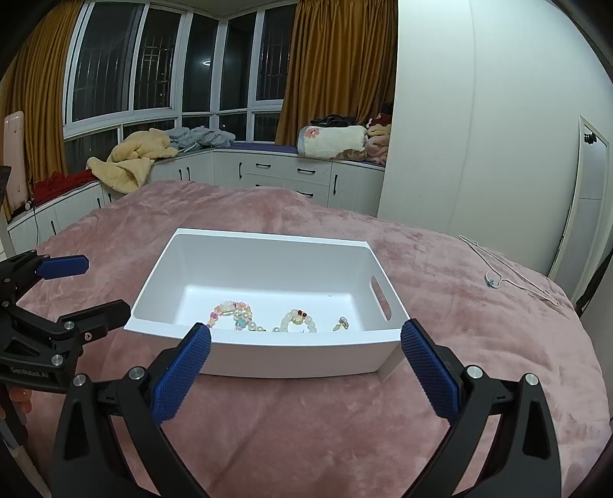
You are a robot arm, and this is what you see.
In terms of distance from the camera, does the spot at (249, 154) exceed the spot at (217, 74)? (yes/no)
Answer: No
Need the farther of the spot at (288, 431) and the spot at (119, 171) from the camera. Tell me briefly.
Answer: It's the spot at (119, 171).
What is the distance between the spot at (249, 141) and the spot at (122, 192), measured point to point, in centimetres? Roughly is fine. Tell me briefly.
Answer: They're about 154 centimetres apart.
Distance of the spot at (249, 141) from camera < 500 centimetres? (yes/no)
Answer: Yes
Which is at less depth: the spot at (122, 192) or the spot at (367, 394)? Tell me briefly.
Answer: Closer: the spot at (367, 394)
Between the spot at (367, 394) and the spot at (217, 74), what's the distance, in centimetres? Roughly is fine. Tell me briefly.
Answer: Close to 305 centimetres.
How far apart are the spot at (288, 431) and the spot at (249, 154) in real space, point to point, in centimetres? Roughly is fine. Tell me briefly.
Answer: I get 181 centimetres.
